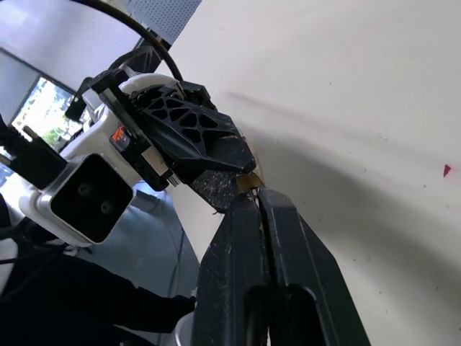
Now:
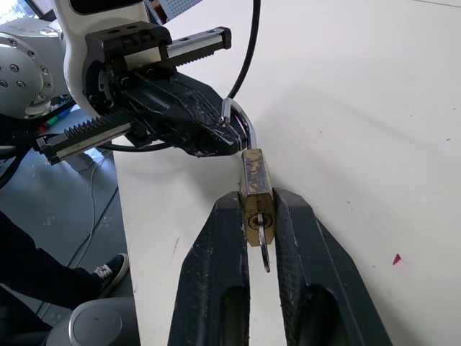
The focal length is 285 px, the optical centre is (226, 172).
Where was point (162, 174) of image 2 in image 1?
hidden
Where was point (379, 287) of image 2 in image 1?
[436, 204]
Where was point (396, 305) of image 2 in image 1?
[459, 214]
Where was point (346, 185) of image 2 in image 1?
[373, 121]
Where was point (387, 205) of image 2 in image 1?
[421, 123]
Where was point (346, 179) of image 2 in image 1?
[371, 116]
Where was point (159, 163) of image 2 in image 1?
hidden
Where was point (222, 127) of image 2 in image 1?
moved
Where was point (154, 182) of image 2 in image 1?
hidden
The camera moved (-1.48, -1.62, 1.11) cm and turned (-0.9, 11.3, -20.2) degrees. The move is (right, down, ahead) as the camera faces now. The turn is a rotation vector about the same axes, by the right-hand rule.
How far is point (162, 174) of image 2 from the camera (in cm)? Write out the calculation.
Match in image 1: hidden, so can't triangulate
Depth by eye ≈ 27.2 cm
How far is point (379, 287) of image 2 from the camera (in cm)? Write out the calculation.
Match in image 1: (436, 204)
Lens distortion: small
Without the rotation = (436, 204) rotated by (0.9, -11.3, 20.2) degrees = (340, 250)
Parallax in x = 340 − 379 = -39 px
Pixels from centre = 340 − 226 = 114 px
Depth = (focal length × move right − pixels from centre × move ahead) / parallax = (285 × (-1.48) − 114 × 1.11) / (-39) = (-421.8 − 126.54) / (-39) = -548.34 / (-39) = 14.1 cm
